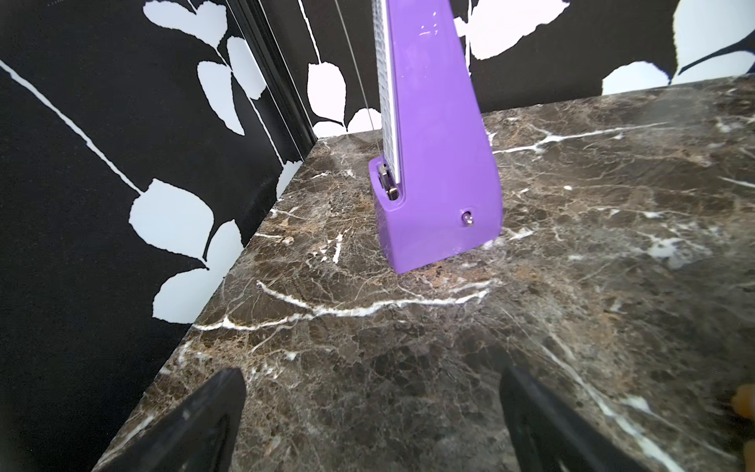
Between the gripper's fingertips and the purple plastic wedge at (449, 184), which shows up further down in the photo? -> The gripper's fingertips
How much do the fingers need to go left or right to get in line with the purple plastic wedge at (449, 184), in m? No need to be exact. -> Right 0.06 m
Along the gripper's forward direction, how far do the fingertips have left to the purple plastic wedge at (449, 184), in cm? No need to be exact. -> About 14 cm
